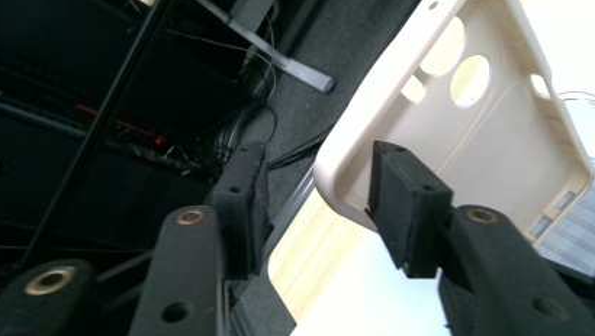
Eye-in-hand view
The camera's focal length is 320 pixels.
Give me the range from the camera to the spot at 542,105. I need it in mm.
129 millimeters.

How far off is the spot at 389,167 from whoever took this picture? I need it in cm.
8.2 centimeters.

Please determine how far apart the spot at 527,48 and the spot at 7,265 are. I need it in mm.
1301 millimeters.

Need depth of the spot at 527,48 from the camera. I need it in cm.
10.6 centimeters.

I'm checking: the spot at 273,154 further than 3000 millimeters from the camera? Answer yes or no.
No.

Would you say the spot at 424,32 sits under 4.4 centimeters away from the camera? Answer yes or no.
No.

